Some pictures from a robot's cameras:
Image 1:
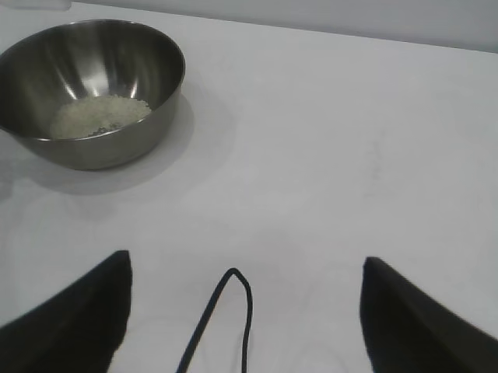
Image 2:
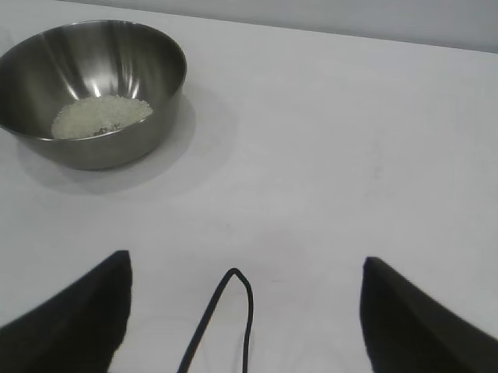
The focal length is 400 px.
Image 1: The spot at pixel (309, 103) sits seventeen inches from the camera.
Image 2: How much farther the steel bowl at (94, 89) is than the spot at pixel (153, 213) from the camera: three inches.
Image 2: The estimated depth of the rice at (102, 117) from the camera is fifteen inches.
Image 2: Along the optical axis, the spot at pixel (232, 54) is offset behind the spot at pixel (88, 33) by three inches.
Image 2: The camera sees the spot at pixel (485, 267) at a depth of twelve inches.
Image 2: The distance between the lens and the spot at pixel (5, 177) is thirteen inches.
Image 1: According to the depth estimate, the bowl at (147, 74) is sixteen inches from the camera.
